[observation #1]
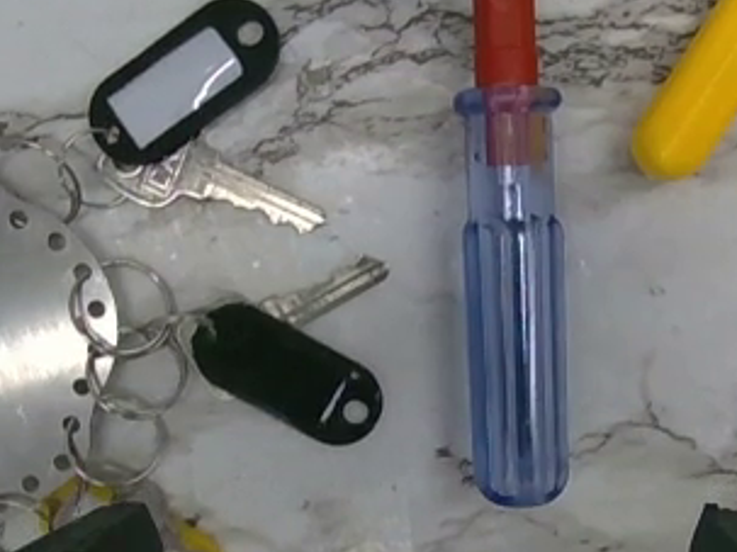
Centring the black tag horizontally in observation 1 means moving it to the right.
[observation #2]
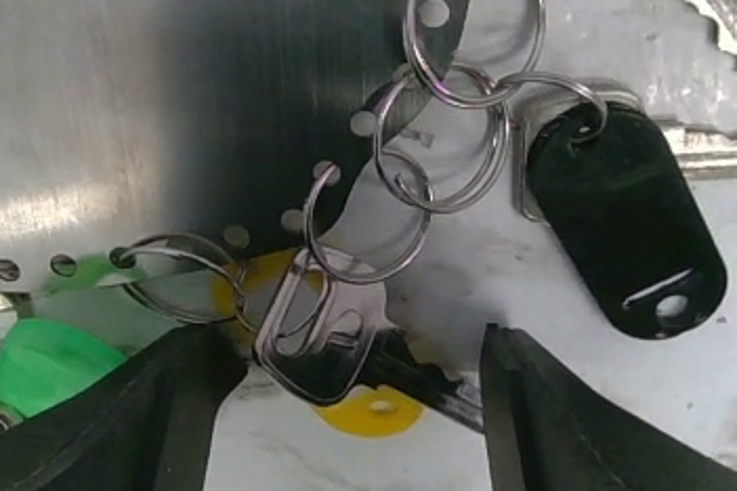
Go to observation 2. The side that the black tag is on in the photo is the right.
